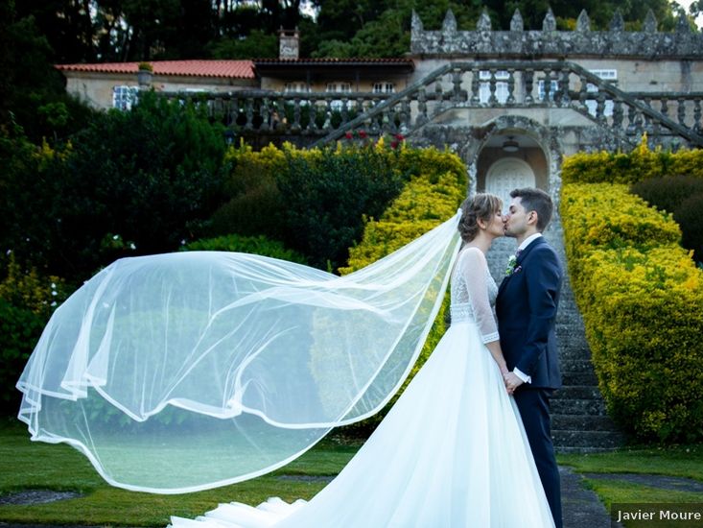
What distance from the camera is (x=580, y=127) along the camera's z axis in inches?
865

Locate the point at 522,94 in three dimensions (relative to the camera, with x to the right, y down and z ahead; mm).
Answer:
(5495, -5449, 31017)

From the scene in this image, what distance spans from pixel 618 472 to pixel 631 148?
44.7ft

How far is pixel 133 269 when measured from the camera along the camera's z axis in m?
6.97

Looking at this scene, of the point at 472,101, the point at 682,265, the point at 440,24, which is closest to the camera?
the point at 682,265

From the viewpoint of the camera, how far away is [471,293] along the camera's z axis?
6210 millimetres

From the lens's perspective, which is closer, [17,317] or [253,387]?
[253,387]

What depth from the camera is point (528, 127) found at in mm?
22051

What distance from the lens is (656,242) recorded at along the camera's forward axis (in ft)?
49.0

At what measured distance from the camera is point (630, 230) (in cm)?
1512

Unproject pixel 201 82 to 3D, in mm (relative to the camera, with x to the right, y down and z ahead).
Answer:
(-5527, -6713, 35486)

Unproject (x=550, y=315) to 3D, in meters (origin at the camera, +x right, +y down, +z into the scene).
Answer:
(1.25, 0.32, 6.05)

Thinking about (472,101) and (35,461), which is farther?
(472,101)

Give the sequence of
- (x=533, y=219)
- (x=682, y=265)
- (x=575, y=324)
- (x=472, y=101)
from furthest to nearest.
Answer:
(x=472, y=101) > (x=575, y=324) > (x=682, y=265) > (x=533, y=219)

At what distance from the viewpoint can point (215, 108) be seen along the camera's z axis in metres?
24.3

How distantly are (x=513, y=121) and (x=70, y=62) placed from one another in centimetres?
2872

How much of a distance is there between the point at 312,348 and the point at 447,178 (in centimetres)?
1249

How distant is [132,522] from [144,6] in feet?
127

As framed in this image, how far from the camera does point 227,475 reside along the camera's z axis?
6.31 meters

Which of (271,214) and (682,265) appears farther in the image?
(271,214)

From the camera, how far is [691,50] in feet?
107

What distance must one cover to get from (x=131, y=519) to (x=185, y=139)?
12.2 meters

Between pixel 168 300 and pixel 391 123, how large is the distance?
16.3 metres
